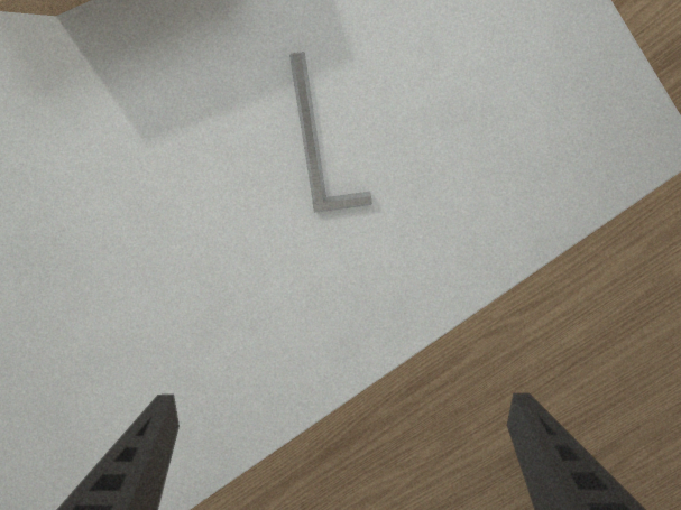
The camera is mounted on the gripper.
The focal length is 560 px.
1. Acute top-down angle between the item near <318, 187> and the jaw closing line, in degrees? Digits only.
82
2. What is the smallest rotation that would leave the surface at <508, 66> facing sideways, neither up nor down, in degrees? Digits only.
90
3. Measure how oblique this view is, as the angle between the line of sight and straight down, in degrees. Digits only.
21
